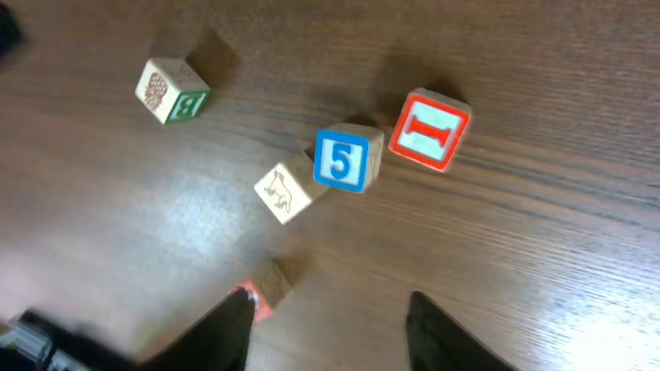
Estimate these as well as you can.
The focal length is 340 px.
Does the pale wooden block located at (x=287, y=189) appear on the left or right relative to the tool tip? Left.
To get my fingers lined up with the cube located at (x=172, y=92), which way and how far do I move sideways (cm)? 9.9cm left.
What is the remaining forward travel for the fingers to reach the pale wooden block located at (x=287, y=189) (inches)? About 4.3in.
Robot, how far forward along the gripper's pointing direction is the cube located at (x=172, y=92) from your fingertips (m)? About 0.144m.
